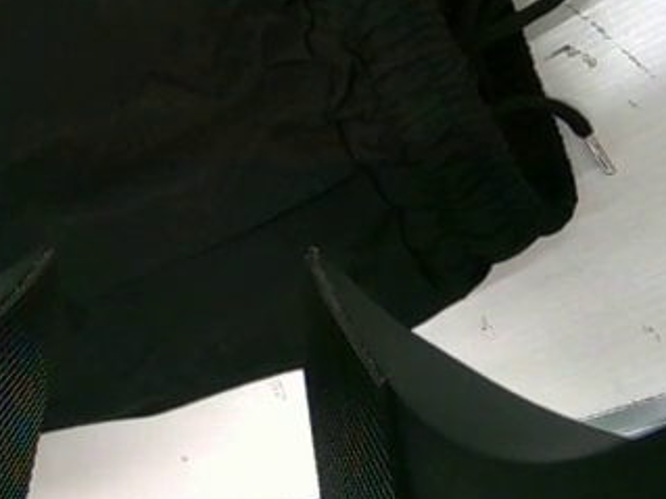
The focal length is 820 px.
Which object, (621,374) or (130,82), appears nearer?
(130,82)

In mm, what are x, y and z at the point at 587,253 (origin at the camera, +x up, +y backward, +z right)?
(-1, -296, 86)

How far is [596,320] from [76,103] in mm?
200

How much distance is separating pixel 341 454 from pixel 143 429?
0.967ft

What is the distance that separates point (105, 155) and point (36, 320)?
16.6cm

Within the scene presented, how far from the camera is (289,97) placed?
0.817ft

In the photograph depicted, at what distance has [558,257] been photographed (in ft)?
0.981

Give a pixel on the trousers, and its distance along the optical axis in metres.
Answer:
[107,76], 0.272 metres

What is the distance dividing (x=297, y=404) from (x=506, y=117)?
0.158m

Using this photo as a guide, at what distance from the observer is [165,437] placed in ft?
1.249

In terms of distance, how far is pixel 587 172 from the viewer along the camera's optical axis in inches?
11.14

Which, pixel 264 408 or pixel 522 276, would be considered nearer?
pixel 522 276

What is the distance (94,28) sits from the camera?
0.868 ft

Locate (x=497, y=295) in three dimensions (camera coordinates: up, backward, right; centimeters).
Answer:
(-1.6, -31.1, 5.8)

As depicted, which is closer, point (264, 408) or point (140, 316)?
point (140, 316)

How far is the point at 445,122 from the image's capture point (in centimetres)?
22.5

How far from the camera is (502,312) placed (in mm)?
314

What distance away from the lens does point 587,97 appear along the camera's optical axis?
0.893ft
